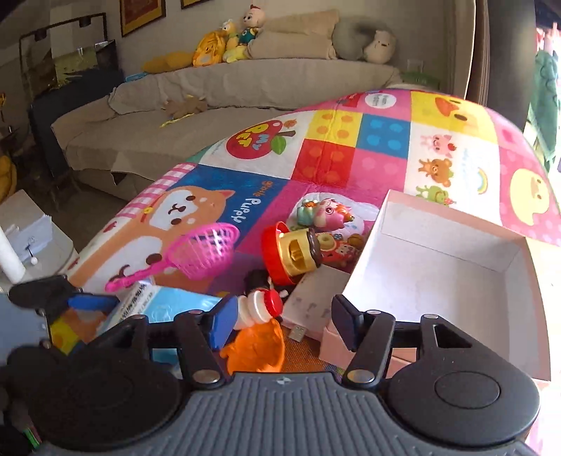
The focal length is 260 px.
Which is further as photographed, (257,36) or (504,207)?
(257,36)

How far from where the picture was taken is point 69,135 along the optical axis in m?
1.430

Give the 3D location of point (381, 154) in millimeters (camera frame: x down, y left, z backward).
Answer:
(-149, -176, -431)

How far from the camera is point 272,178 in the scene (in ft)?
1.488

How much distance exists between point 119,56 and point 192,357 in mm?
2891

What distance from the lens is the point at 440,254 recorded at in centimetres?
28.9

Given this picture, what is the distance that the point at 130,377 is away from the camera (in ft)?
0.163

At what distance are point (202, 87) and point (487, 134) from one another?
147.0 cm

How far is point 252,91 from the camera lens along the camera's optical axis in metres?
1.201

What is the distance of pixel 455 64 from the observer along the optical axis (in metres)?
0.556

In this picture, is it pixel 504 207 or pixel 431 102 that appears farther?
pixel 431 102

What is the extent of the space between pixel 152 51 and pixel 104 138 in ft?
3.249

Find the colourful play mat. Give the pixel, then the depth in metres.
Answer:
(267, 207), 0.383 metres

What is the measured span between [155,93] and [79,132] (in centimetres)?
74.2

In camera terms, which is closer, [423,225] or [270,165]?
[423,225]

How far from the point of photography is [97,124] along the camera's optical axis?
1583 mm

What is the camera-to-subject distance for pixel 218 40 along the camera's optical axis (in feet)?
4.126

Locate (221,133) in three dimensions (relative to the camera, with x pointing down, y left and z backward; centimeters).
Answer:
(-39.9, 23.9, -93.1)
